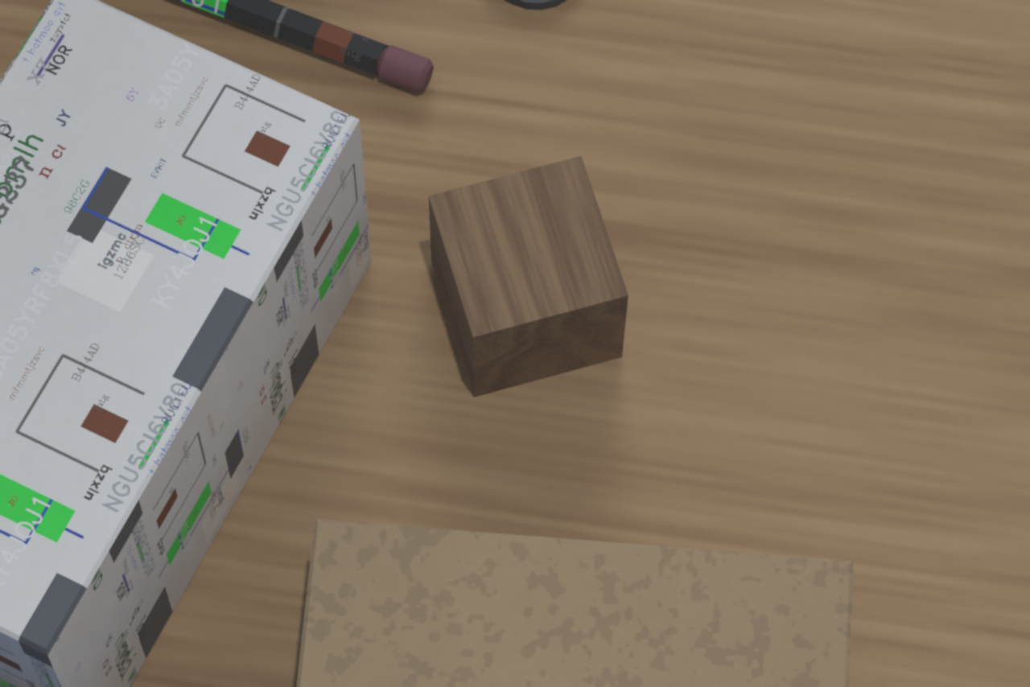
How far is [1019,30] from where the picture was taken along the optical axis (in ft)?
2.319

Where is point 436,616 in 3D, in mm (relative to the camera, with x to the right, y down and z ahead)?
(-15, 54, 616)

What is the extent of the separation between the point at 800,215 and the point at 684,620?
113 mm

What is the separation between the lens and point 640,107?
2.292ft

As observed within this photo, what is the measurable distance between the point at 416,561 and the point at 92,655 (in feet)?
0.216

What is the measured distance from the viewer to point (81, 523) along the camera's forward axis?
58.6 cm

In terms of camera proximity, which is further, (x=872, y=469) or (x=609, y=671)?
(x=872, y=469)

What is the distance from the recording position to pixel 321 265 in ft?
2.106

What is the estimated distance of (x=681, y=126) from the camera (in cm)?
69.7

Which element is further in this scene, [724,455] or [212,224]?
[724,455]

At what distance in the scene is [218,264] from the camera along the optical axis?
1.989 ft

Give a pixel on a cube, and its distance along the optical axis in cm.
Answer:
[528, 276], 64.6 cm

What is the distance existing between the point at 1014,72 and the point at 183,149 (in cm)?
19.8

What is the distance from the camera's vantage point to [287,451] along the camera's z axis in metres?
0.666

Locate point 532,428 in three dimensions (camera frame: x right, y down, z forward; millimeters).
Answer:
(4, 18, 669)

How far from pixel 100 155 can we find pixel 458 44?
116 millimetres

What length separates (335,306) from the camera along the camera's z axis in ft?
2.197
